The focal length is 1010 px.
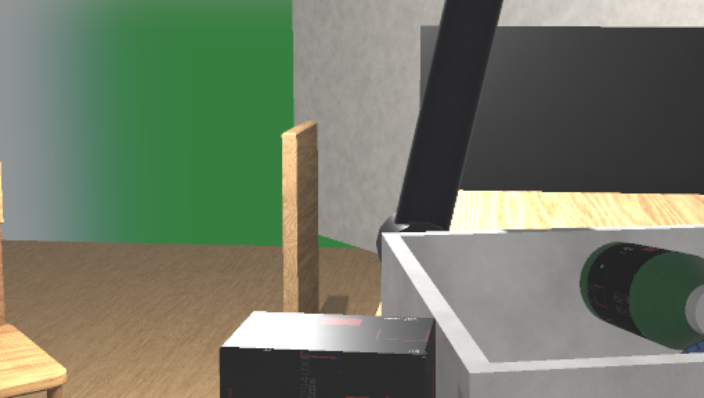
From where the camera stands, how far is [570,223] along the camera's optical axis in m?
1.630

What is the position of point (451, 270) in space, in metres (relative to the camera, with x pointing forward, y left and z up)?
(0.734, -0.073, -0.052)

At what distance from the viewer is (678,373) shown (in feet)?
1.483

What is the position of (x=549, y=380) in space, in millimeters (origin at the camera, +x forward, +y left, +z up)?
(446, -88, -80)

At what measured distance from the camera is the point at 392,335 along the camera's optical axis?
1.582ft

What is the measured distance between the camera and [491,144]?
193.2cm

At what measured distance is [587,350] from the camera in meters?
0.755

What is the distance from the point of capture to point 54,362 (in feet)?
6.804

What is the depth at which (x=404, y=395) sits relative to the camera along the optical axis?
18.01 inches

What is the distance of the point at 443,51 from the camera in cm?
89.5

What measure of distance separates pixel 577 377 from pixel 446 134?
47.2 centimetres

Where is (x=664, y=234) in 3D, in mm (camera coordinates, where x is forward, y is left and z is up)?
(746, -234, -27)

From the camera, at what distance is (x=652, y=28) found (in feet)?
6.083
